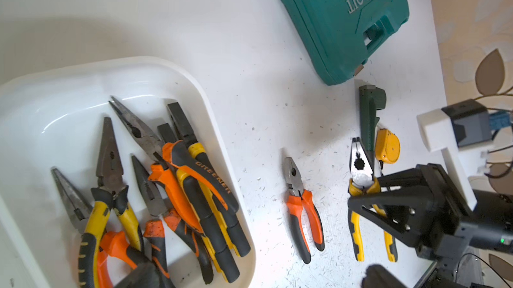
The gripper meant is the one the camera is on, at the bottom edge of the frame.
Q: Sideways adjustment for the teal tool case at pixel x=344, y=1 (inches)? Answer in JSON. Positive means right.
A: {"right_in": 5.1}
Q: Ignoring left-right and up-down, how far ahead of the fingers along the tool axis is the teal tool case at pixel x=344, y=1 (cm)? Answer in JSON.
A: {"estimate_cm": 32.8}
